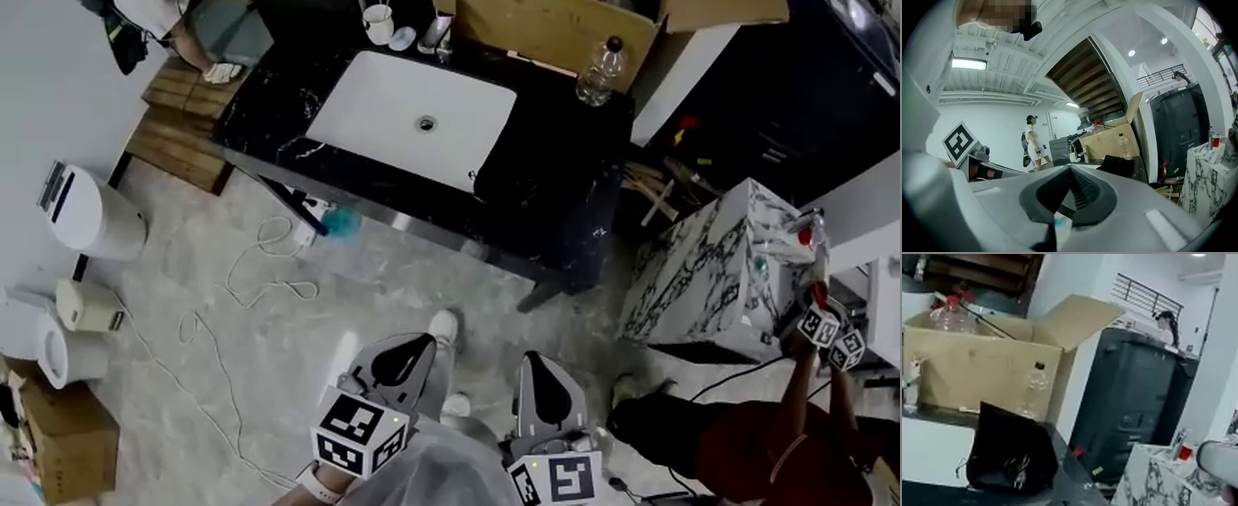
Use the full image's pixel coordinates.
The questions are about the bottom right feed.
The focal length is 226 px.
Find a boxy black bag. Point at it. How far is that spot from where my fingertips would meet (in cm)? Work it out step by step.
Where the fingertips would meet: pixel (1086, 492), depth ≈ 11.0 cm
Boxy black bag: pixel (1012, 449), depth ≈ 48.2 cm
Forward = object depth - fingertip depth = 48.2 - 11.0 = 37.2 cm
Right of the fingertips ≈ -13.7 cm
Down from the fingertips ≈ 8.4 cm
Distance = √(forward² + right² + down²) = √(37.2² + (-13.7)² + 8.4²) = 40.5 cm
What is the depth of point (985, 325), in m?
1.022
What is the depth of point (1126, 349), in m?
1.202
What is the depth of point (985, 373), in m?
0.719
